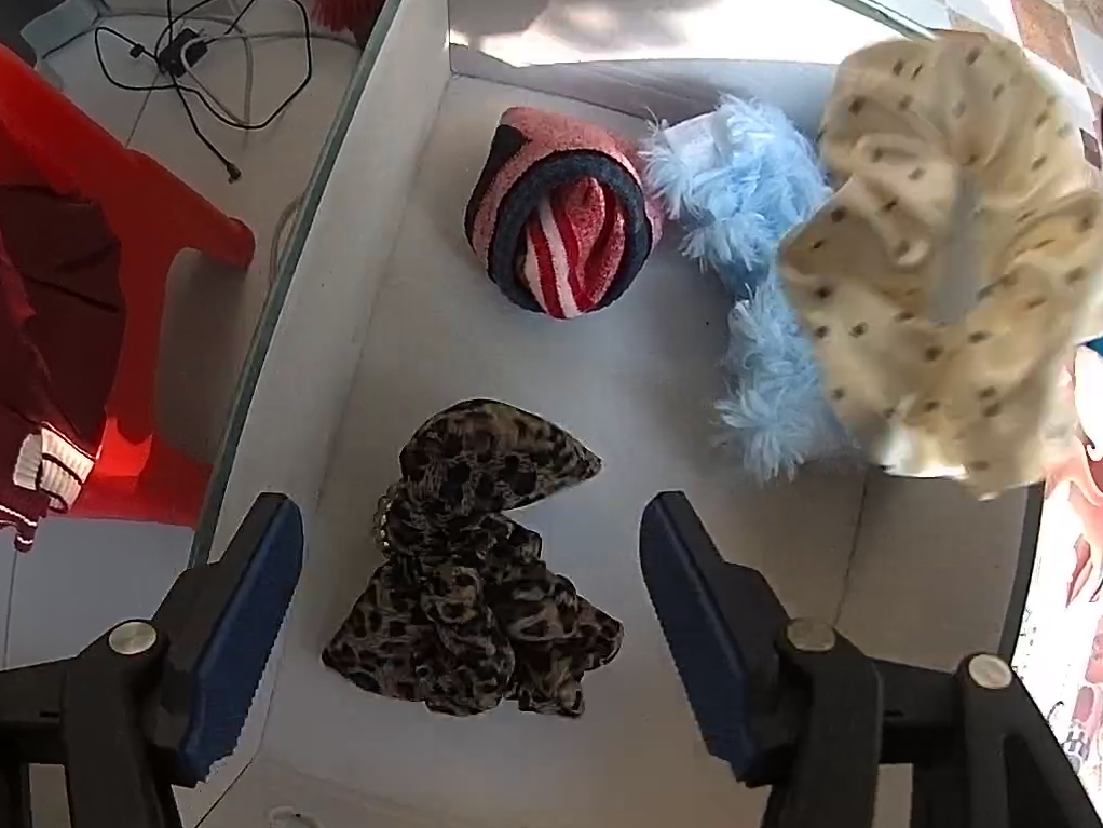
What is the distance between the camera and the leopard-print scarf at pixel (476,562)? 18.0 cm
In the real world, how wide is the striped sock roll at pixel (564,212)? 6.2 cm
